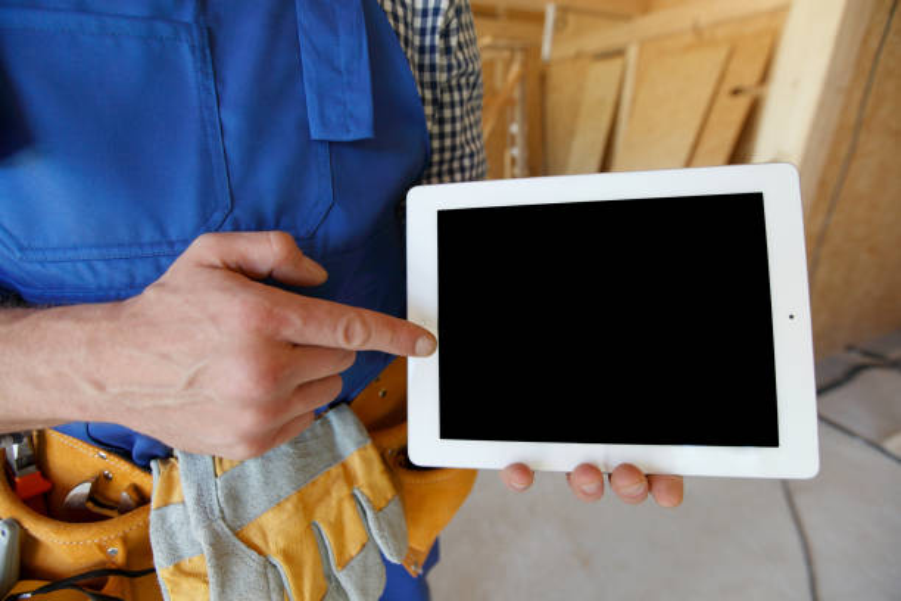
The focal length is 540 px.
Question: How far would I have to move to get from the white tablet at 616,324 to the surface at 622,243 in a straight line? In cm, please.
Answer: 4.9

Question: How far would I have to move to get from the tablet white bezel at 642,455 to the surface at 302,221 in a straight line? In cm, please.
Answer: 24.0

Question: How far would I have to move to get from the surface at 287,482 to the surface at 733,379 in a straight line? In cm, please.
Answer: 26.9

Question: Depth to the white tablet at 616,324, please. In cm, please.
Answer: 32.4

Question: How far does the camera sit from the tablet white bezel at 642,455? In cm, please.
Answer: 32.3

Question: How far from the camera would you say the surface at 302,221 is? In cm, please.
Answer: 29.0

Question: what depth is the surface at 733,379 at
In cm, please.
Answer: 31.9

